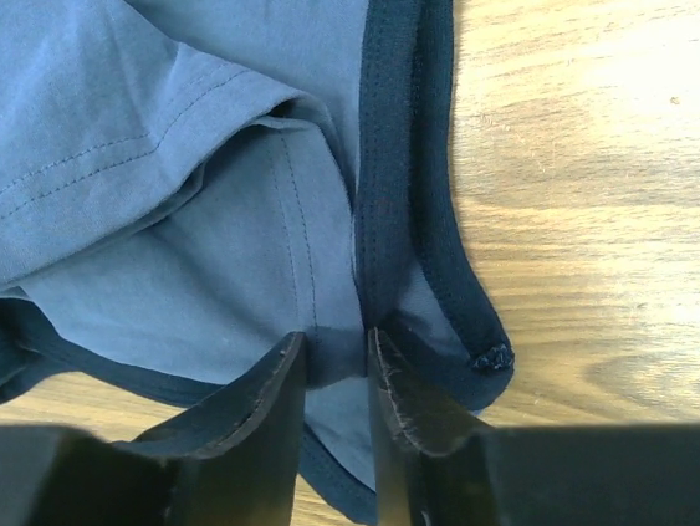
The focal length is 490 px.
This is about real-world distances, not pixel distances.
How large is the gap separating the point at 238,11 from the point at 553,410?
0.16 m

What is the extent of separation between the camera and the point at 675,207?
12.9cm

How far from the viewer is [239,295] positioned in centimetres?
16.4

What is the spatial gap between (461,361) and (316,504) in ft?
0.30

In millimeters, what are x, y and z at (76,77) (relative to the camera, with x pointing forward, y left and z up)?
(144, 80, 54)

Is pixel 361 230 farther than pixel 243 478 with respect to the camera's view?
Yes

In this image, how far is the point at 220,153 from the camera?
155 millimetres

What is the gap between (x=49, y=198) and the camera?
0.476ft

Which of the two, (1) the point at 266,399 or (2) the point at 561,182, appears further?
(2) the point at 561,182

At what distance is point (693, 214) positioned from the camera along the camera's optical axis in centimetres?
12.8

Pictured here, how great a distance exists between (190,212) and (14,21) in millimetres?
79

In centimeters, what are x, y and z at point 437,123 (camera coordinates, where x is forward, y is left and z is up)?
(14.4, -2.5, 4.0)

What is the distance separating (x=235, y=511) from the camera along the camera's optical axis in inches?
2.58

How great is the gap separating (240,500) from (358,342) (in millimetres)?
92

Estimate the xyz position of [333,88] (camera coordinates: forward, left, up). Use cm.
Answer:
(15.3, 0.5, 5.3)

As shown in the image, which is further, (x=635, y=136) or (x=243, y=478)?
(x=635, y=136)

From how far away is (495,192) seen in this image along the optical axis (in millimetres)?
144

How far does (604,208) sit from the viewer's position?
135mm

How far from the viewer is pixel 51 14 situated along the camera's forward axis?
5.92 inches

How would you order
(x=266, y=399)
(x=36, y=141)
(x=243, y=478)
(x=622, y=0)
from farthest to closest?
(x=36, y=141), (x=622, y=0), (x=266, y=399), (x=243, y=478)

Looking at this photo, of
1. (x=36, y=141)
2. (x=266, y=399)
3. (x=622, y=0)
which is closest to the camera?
(x=266, y=399)

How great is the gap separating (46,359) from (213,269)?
0.11 metres

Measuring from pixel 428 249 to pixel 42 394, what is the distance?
0.21m
